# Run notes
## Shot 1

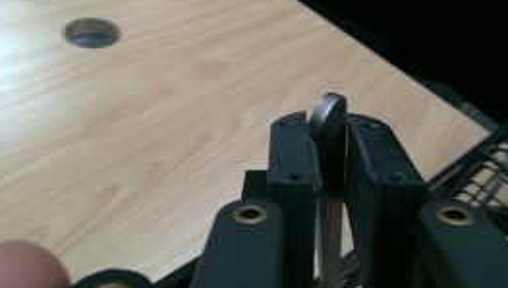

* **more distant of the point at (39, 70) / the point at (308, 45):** point at (308, 45)
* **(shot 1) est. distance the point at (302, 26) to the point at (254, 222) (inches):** 17
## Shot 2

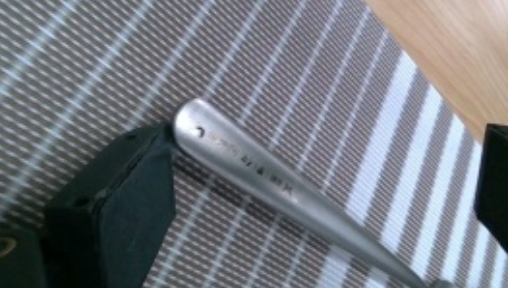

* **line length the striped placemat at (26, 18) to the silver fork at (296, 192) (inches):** 3
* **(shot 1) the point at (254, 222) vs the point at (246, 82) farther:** point at (246, 82)
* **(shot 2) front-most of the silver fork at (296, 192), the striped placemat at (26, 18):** striped placemat
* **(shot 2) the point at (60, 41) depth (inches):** 4
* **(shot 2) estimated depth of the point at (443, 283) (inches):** 7
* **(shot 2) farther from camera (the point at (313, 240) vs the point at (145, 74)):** point at (313, 240)
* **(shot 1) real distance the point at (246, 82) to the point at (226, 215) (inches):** 13
